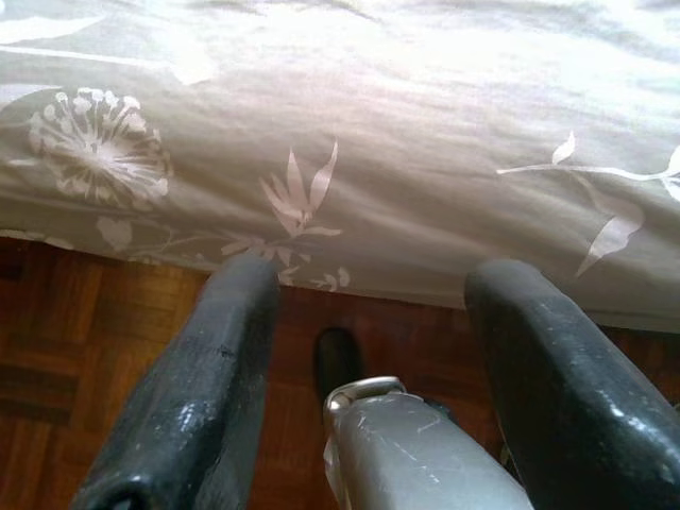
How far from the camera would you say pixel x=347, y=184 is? around 0.271 m
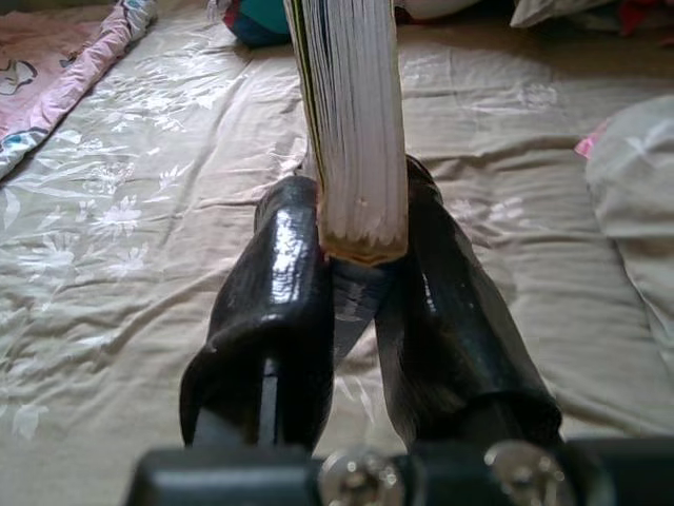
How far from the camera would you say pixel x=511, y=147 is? around 0.612 m
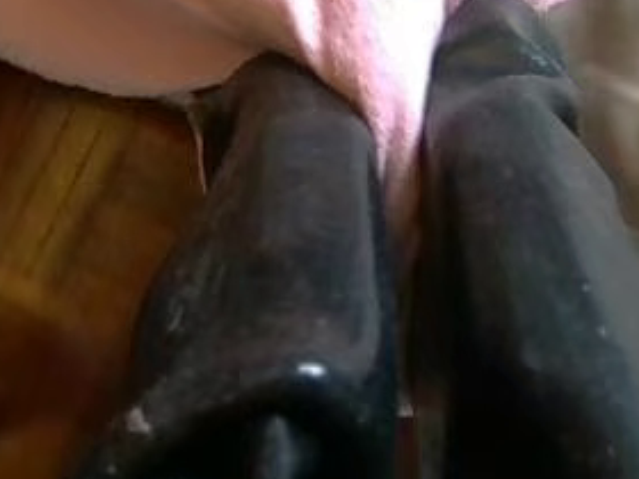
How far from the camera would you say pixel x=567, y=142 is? around 0.068 m
